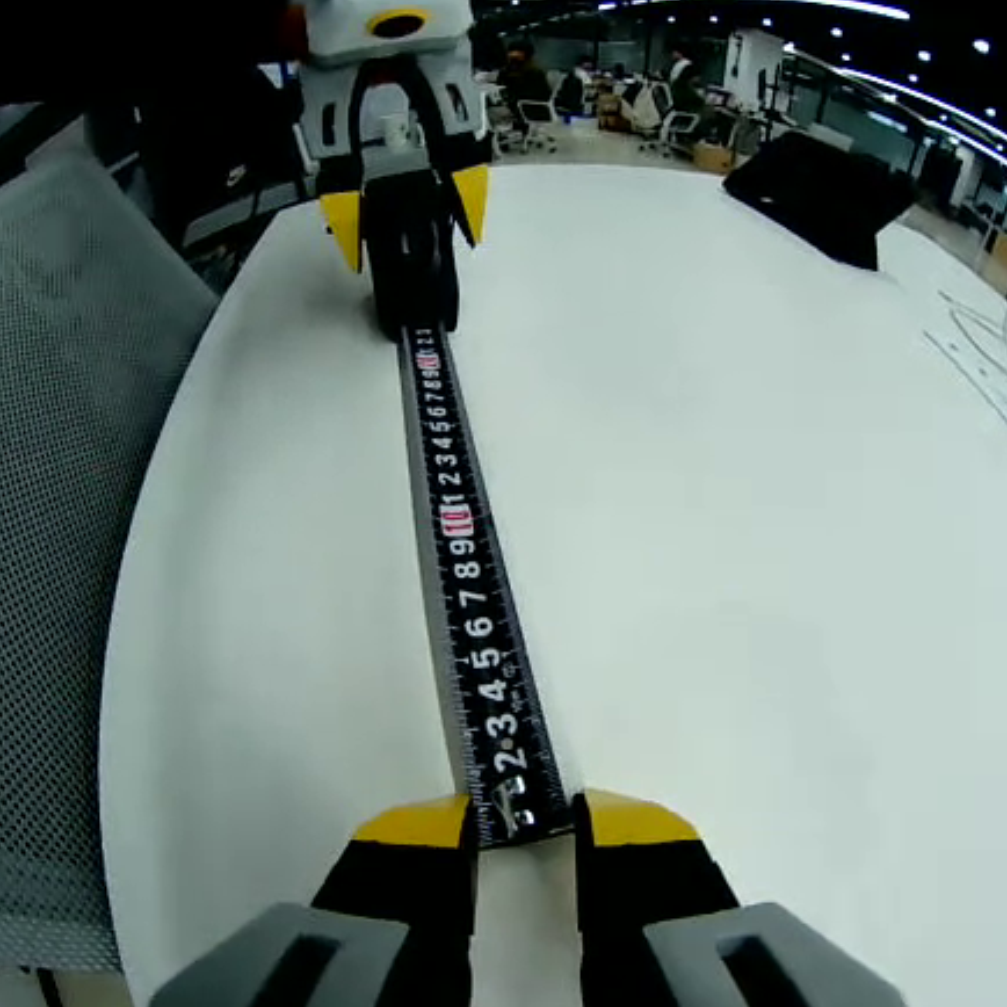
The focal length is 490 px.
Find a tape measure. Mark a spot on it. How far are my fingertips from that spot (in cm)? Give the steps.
Where the fingertips would meet: at (526, 790), depth ≈ 12.5 cm
Tape measure: at (483, 674), depth ≈ 13.7 cm
Forward = object depth − fingertip depth = 13.7 − 12.5 = 1.2 cm
Right of the fingertips ≈ -1.2 cm
Down from the fingertips ≈ -3.1 cm
Distance = √(forward² + right² + down²) = √(1.2² + (-1.2)² + (-3.1)²) = 3.5 cm
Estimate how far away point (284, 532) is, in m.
0.177
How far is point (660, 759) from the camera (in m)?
0.130
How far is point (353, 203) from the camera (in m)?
0.193
